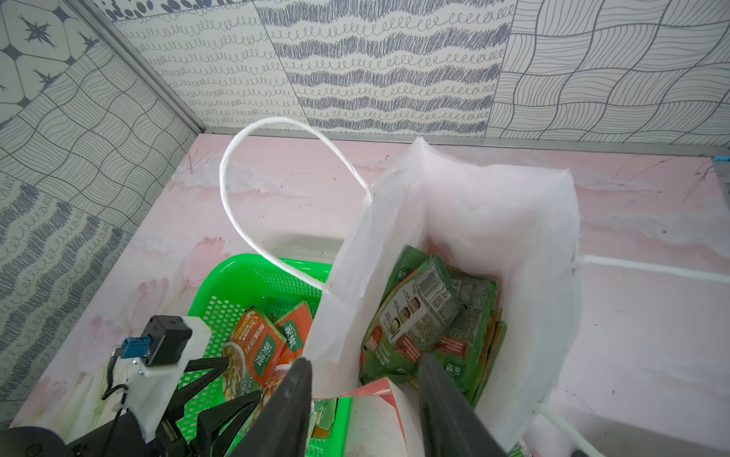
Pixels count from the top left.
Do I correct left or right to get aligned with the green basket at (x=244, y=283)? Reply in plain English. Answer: Left, judging by the image.
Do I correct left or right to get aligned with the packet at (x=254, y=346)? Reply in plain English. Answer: Left, judging by the image.
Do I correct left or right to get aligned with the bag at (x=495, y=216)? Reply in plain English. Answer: Right, judging by the image.
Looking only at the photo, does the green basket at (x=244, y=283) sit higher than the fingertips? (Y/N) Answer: Y.
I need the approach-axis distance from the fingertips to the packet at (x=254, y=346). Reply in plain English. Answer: About 7.6in along the axis.
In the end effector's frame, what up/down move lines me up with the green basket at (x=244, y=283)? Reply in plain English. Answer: Go 7.4in down.
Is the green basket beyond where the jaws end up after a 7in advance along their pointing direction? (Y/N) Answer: Y
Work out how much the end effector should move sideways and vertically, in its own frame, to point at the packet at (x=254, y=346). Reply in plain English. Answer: You'd move 6.2in left and 8.9in down.
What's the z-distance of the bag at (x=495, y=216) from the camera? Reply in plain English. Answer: 9.1in.
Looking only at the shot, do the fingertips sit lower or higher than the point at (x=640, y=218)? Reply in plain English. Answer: The fingertips are lower in the shot.
